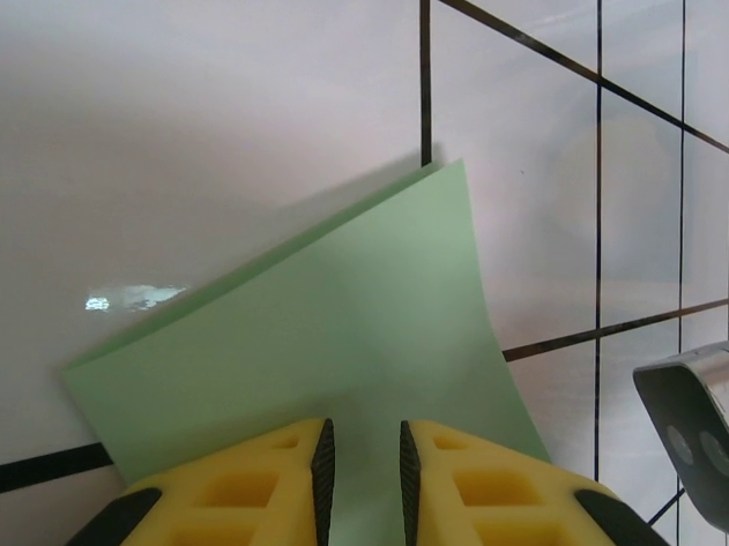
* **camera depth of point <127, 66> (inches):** 3
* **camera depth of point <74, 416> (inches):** 3
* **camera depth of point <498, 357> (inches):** 5
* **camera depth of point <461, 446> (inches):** 3
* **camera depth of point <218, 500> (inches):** 3
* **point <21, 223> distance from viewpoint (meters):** 0.06
